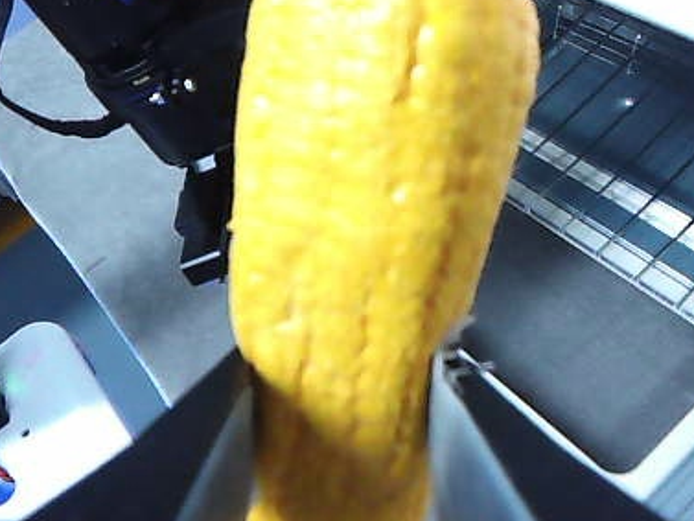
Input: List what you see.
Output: Corn, gripper jaws, oven with wire rack, black equipment, white object
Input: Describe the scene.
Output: A gripper holds a yellow ear of corn close to the camera. On the right is an open toaster oven with a wire rack, and on the left are black equipment on a grey surface and part of a white object.
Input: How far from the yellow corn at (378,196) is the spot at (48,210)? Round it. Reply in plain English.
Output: I'd say 61 cm.
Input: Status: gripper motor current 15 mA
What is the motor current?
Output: 15 mA
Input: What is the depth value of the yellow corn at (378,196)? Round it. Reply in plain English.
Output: Maybe 11 cm.
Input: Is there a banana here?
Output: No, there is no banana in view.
